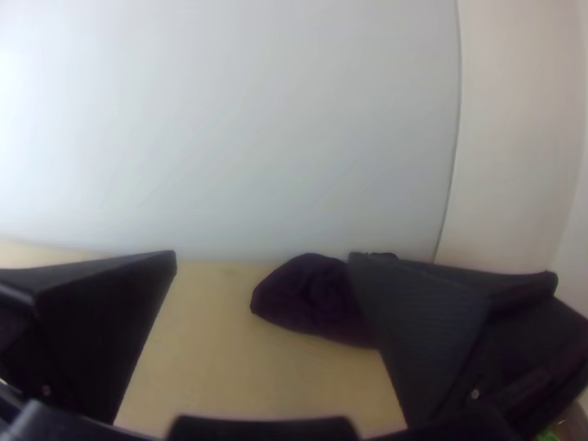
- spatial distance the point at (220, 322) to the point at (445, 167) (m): 0.686
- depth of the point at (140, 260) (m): 0.080
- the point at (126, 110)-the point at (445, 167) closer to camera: point at (126, 110)
